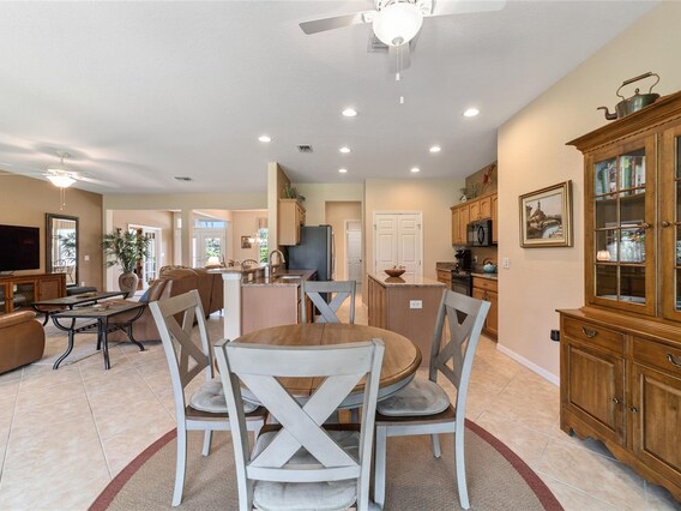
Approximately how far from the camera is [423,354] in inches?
127

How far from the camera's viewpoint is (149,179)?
20.3 feet

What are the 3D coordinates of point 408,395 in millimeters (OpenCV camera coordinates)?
(343, 708, 1572)

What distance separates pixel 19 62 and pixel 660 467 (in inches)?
185

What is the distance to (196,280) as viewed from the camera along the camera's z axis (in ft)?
15.1

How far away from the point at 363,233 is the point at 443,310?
15.4 feet

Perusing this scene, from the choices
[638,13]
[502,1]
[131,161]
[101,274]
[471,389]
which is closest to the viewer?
[502,1]

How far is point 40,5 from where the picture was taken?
1782 mm

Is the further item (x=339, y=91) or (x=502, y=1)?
(x=339, y=91)

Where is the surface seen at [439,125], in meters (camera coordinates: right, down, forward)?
(1.14, -1.50, 3.57)

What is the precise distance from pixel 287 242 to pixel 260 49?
3304mm

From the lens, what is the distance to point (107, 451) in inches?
74.6

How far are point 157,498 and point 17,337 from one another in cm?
281

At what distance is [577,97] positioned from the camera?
2538 mm

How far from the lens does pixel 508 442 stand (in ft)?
6.57

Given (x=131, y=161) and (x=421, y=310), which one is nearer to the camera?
(x=421, y=310)

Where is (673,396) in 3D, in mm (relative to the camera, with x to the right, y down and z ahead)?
(1514, 641, 1425)

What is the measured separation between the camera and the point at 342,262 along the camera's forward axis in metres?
8.89

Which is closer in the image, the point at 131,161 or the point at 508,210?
the point at 508,210

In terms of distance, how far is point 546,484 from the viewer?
1.65 metres

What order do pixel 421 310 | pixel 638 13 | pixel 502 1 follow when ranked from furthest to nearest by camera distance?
1. pixel 421 310
2. pixel 638 13
3. pixel 502 1

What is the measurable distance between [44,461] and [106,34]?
8.83 feet

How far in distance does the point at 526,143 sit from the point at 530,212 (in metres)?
0.72
